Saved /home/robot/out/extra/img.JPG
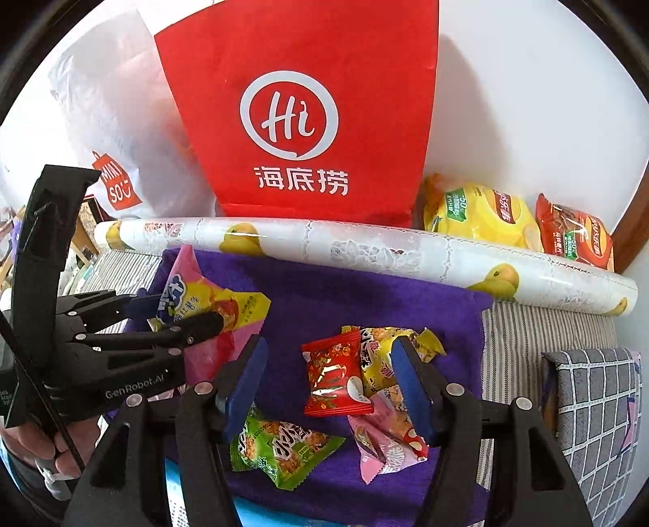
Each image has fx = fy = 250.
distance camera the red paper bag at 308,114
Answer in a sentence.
The estimated depth of the red paper bag at 308,114 from the camera is 0.162 metres.
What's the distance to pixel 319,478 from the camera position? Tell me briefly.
The camera sees pixel 319,478 at a depth of 0.151 metres.
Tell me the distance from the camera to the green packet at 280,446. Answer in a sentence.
Measured from the camera, the green packet at 280,446 is 0.132 metres away.
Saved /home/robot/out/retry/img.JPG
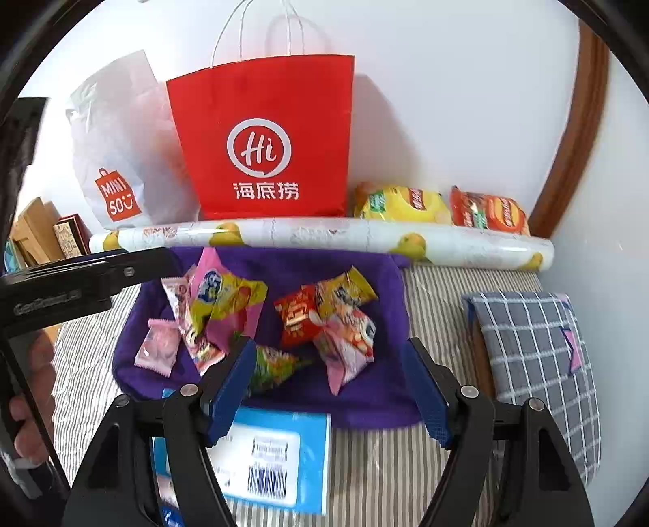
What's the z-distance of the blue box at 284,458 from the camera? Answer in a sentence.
The estimated depth of the blue box at 284,458 from the camera is 0.151 metres.
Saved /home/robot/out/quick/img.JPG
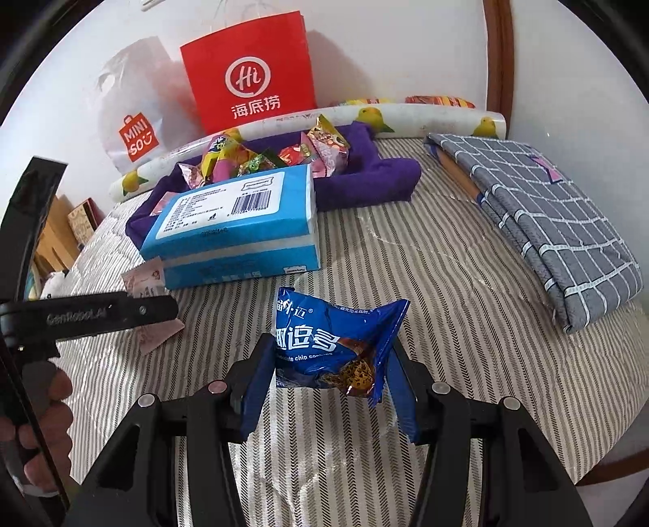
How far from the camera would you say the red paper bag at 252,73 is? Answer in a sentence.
The red paper bag at 252,73 is at a depth of 0.318 metres.
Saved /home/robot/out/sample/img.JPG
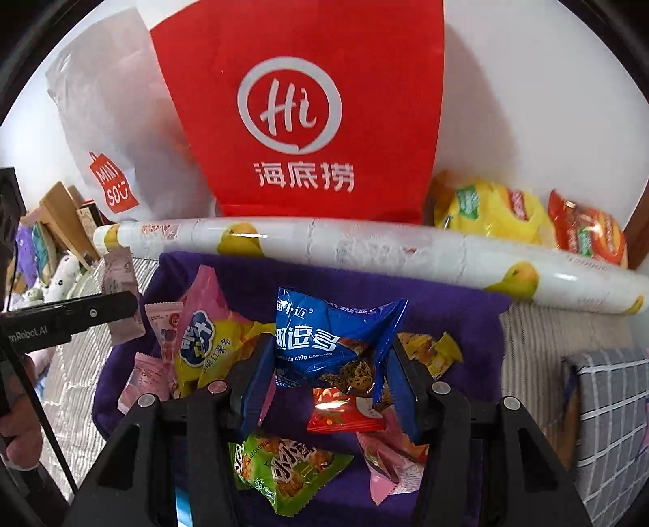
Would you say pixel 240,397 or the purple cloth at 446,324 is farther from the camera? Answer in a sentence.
As for pixel 240,397 and the purple cloth at 446,324, the farther away is the purple cloth at 446,324.
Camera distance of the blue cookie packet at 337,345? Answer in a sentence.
The z-distance from the camera to the blue cookie packet at 337,345 is 0.101 metres.
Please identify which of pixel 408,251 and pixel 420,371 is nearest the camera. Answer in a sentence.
Weighing pixel 408,251 against pixel 420,371 for camera distance, the nearer is pixel 420,371.
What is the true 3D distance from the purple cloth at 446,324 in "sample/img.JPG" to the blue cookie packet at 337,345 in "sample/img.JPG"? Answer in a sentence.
The distance from the purple cloth at 446,324 in "sample/img.JPG" to the blue cookie packet at 337,345 in "sample/img.JPG" is 0.126 metres.
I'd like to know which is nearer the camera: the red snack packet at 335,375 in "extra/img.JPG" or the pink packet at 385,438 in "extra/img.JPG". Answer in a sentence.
Of the pink packet at 385,438 in "extra/img.JPG" and the red snack packet at 335,375 in "extra/img.JPG", the one nearer the lens is the pink packet.
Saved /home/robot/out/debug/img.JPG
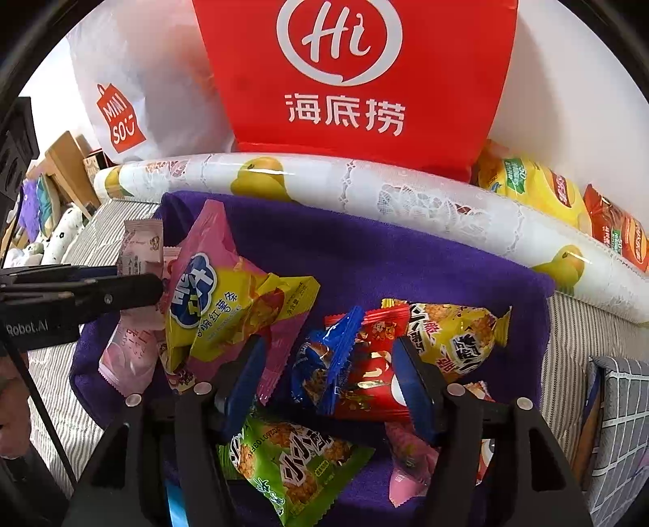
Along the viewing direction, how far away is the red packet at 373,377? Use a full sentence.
The distance from the camera to the red packet at 373,377 comes out to 0.121 metres.
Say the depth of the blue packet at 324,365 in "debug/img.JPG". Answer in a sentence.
Along the camera's viewing axis, the blue packet at 324,365 in "debug/img.JPG" is 0.119 metres out.
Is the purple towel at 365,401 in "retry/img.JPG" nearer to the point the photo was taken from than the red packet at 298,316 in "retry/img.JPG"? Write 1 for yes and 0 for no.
1
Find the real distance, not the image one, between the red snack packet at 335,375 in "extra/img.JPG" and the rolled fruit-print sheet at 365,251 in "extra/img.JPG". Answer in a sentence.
The rolled fruit-print sheet at 365,251 in "extra/img.JPG" lies at a distance from the red snack packet at 335,375 in "extra/img.JPG" of about 0.103 metres.
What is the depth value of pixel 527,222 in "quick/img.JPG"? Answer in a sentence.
In camera coordinates, pixel 527,222 in "quick/img.JPG" has a depth of 0.167 metres.
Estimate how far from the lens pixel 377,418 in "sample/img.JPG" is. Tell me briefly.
The depth of pixel 377,418 in "sample/img.JPG" is 0.135 metres.
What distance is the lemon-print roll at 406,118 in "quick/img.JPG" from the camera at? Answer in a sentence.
Relative to the camera, the lemon-print roll at 406,118 in "quick/img.JPG" sits at a depth of 0.362 metres.
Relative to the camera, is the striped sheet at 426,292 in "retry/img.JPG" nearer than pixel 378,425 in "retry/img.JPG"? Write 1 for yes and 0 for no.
0
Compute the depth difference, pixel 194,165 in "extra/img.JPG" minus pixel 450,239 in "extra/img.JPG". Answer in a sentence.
The additional distance from the camera to pixel 194,165 in "extra/img.JPG", beyond pixel 450,239 in "extra/img.JPG", is 0.049 metres.
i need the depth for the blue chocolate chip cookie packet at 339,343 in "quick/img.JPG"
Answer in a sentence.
The blue chocolate chip cookie packet at 339,343 in "quick/img.JPG" has a depth from the camera of 0.103 metres.
